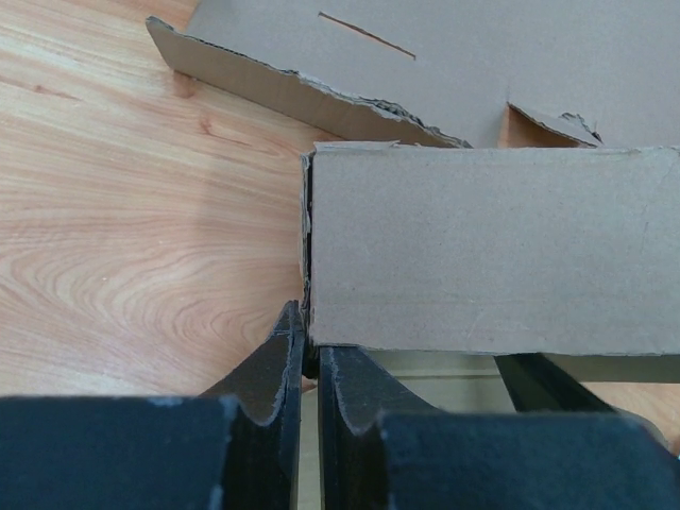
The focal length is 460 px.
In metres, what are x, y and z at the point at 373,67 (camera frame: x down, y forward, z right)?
(-0.103, 0.253, 0.018)

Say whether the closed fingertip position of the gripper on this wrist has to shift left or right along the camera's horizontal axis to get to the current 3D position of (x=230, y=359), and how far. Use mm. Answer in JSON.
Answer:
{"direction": "left", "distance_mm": 39}

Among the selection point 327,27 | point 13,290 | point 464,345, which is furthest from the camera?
point 327,27

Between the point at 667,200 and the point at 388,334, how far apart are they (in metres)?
0.085

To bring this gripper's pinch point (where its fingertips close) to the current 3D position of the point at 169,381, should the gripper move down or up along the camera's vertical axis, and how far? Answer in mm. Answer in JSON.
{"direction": "down", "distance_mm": 35}

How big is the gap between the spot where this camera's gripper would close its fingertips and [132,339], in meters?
0.091

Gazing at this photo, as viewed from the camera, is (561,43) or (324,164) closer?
(324,164)

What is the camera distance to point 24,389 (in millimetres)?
175

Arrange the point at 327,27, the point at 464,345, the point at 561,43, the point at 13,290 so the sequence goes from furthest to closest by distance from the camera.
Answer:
the point at 561,43 → the point at 327,27 → the point at 13,290 → the point at 464,345

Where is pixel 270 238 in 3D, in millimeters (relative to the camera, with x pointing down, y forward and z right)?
(-8, 218, -34)

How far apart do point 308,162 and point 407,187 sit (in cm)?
2.8

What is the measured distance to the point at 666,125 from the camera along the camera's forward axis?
0.306m

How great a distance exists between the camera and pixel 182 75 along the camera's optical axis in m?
0.223

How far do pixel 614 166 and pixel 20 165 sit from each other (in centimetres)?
22.5

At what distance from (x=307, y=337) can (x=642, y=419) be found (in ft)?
0.769

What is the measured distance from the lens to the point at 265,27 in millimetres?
240

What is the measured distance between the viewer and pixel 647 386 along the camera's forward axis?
262 millimetres

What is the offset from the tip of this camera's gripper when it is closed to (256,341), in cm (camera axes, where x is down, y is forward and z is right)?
(2.0, 5.7, -2.8)

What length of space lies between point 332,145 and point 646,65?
0.290m

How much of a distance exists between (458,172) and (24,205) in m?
0.180

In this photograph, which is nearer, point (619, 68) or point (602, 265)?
point (602, 265)

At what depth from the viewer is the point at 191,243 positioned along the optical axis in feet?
0.679

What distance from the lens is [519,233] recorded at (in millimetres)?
121

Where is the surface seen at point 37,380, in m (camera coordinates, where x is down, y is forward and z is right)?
(0.051, 0.177, -0.122)

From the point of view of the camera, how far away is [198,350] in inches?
7.79

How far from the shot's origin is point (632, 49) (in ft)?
1.026

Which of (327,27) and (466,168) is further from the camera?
(327,27)
